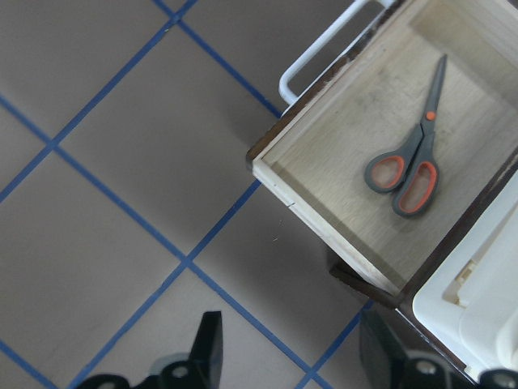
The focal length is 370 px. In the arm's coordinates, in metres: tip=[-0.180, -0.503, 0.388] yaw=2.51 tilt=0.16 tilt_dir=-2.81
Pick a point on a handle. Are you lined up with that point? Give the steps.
Handle: pixel (413, 198)
Where the gripper would land: (245, 242)
Gap right in the picture ≈ 0.192 m
Gap up in the picture ≈ 0.058 m
Picture right, in the arm's axes = (cos(yaw), sin(yaw)) = (cos(2.51), sin(2.51)) = (-0.807, 0.590)
Picture up, in the arm's axes = (-sin(yaw), cos(yaw)) = (-0.590, -0.807)
Move = gap right × picture right + gap up × picture up = 0.192 × (-0.807, 0.590) + 0.058 × (-0.590, -0.807) = (-0.189, 0.066) m
New position = tip + move = (-0.180, -0.503) + (-0.189, 0.066) = (-0.369, -0.437) m
Length of the move = √((-0.189)² + 0.066²) = 0.200 m
Lined up (within 0.02 m)? 0.200 ≥ 0.02, so no
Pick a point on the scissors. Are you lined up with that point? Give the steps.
Scissors: pixel (407, 170)
Where the gripper would land: (245, 242)
Gap right in the picture ≈ 0.188 m
Gap up in the picture ≈ 0.093 m
Picture right, in the arm's axes = (cos(yaw), sin(yaw)) = (cos(2.51), sin(2.51)) = (-0.807, 0.590)
Picture up, in the arm's axes = (-sin(yaw), cos(yaw)) = (-0.590, -0.807)
Move = gap right × picture right + gap up × picture up = 0.188 × (-0.807, 0.590) + 0.093 × (-0.590, -0.807) = (-0.207, 0.036) m
New position = tip + move = (-0.180, -0.503) + (-0.207, 0.036) = (-0.387, -0.467) m
Length of the move = √((-0.207)² + 0.036²) = 0.210 m
Lined up (within 0.02 m)? 0.210 ≥ 0.02, so no
